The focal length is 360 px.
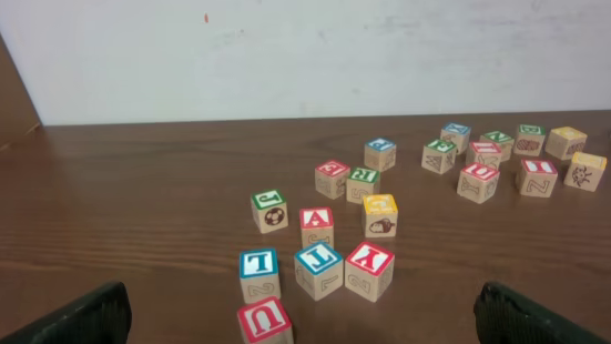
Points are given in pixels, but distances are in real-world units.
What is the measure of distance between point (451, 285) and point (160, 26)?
0.550m

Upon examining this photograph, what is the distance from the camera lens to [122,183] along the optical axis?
0.468 meters

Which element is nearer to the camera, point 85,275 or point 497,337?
point 497,337

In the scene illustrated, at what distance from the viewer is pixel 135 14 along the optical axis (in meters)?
0.562

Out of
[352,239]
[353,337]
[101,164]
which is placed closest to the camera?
[353,337]

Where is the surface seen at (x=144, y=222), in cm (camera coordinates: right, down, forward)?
(-17.8, 5.6, 39.4)

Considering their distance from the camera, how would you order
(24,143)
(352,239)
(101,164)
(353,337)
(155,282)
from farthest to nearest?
(24,143) > (101,164) > (352,239) > (155,282) > (353,337)

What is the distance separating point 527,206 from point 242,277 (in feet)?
1.003

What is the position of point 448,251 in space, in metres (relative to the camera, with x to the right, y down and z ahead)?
(0.131, 0.073, 0.332)

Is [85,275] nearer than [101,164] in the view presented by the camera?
Yes

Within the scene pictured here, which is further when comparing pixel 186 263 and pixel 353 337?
pixel 186 263

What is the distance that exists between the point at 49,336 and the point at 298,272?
24.3 centimetres

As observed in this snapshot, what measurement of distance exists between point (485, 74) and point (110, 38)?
606mm

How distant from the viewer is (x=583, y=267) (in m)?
0.307

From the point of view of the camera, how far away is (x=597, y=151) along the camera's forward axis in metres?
0.472

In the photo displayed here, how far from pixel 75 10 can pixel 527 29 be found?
2.282ft

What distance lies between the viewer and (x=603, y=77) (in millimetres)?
560

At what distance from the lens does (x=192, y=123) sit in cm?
63.0

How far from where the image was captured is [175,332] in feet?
0.896

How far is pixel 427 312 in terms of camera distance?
10.95 inches

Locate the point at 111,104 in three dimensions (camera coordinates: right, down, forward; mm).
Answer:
(-350, -121, 641)

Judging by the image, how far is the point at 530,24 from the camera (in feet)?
1.735

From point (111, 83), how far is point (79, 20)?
0.349 ft
